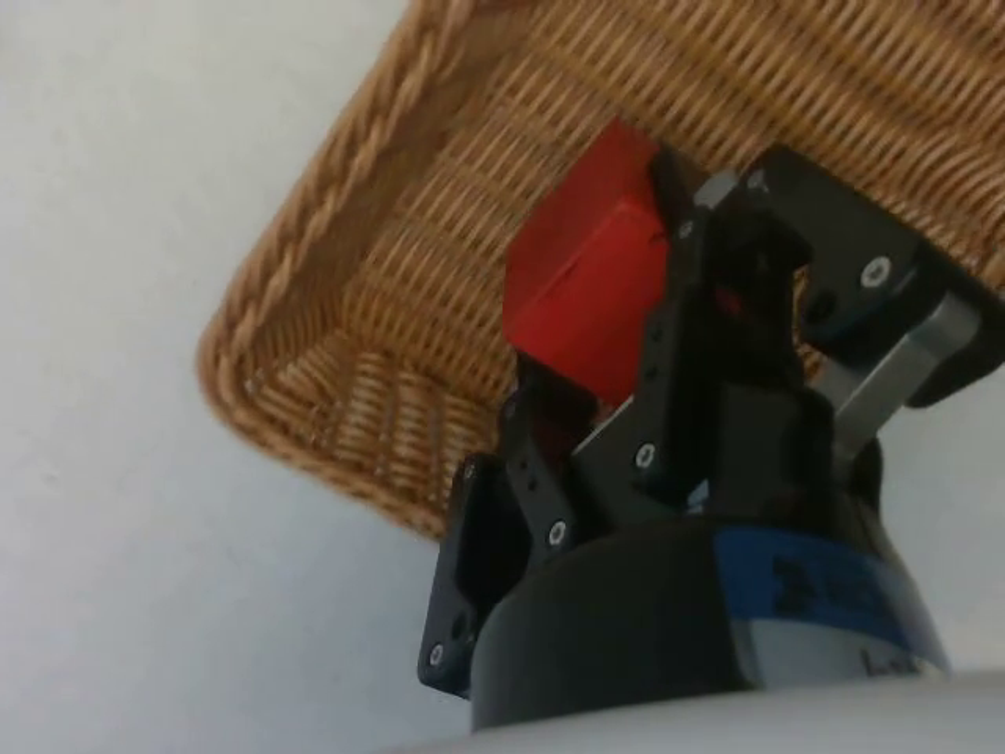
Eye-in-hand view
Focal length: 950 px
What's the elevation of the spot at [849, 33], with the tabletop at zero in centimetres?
1.6

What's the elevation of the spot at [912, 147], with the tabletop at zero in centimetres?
1.8

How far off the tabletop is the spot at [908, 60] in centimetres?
1.6

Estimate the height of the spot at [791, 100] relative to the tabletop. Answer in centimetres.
1.5

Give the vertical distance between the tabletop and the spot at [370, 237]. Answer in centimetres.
1.8

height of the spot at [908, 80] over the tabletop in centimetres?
1.6

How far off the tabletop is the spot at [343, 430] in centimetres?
4.8

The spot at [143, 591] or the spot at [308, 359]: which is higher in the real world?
spot at [308, 359]

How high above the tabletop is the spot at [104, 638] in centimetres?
0.0

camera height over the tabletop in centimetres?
31.3

